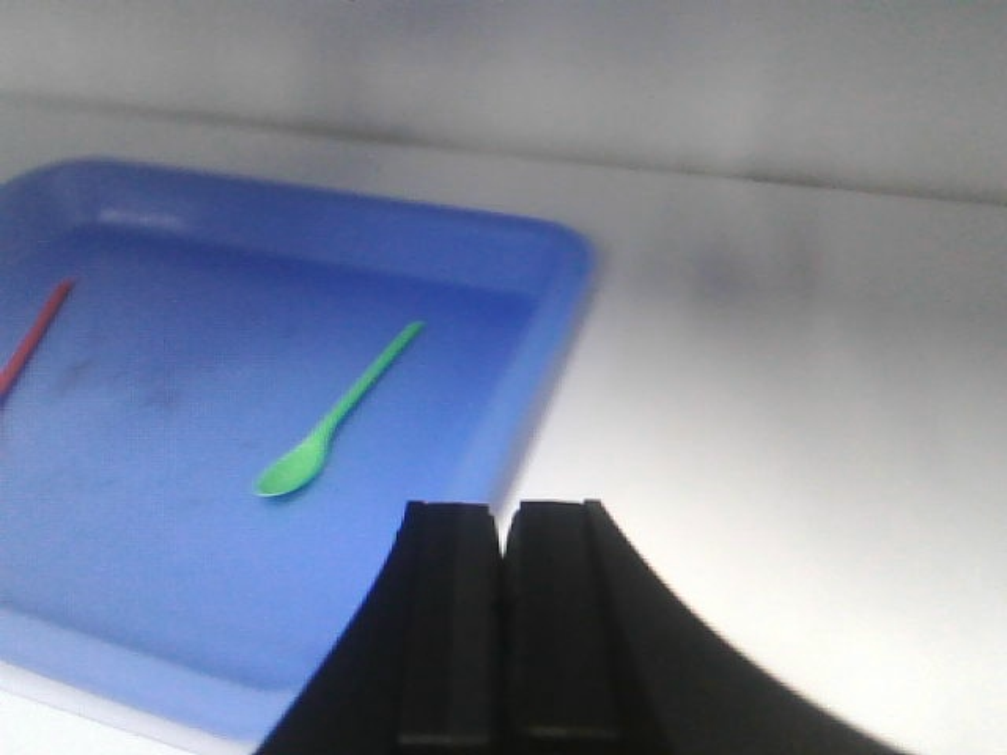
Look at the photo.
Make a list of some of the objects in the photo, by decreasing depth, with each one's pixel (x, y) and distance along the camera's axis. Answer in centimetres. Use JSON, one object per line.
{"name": "blue tray", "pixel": [208, 323], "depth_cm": 37.3}
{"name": "green spoon", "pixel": [301, 464], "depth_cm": 29.4}

